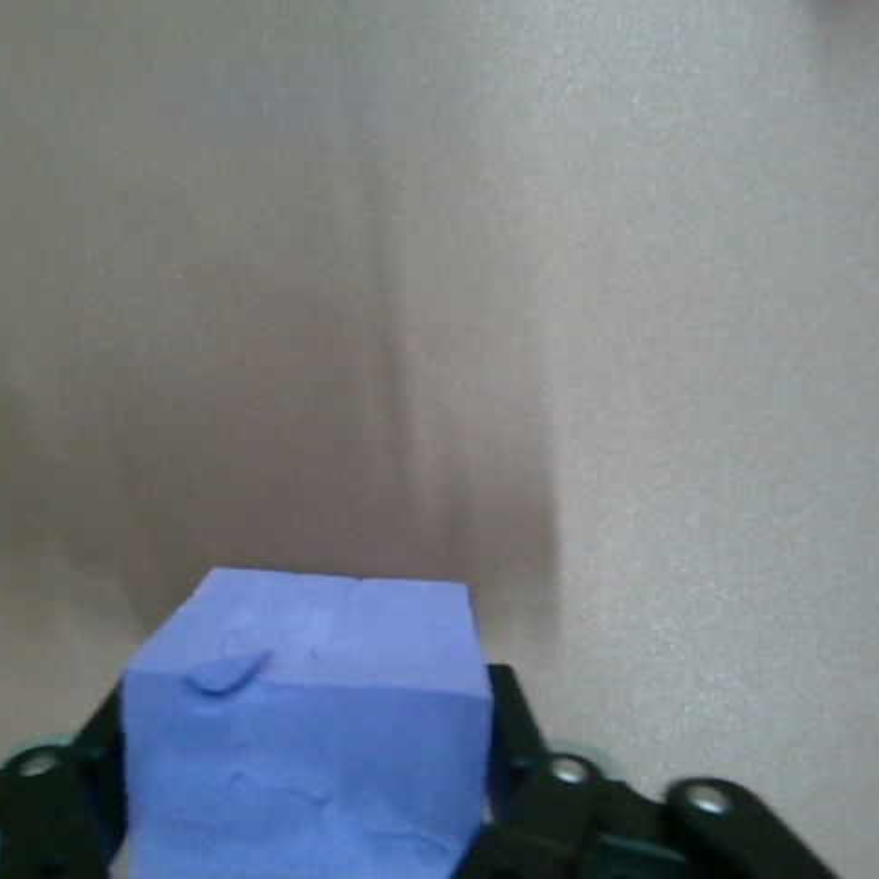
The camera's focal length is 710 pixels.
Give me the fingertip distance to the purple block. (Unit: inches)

about 2.3 inches

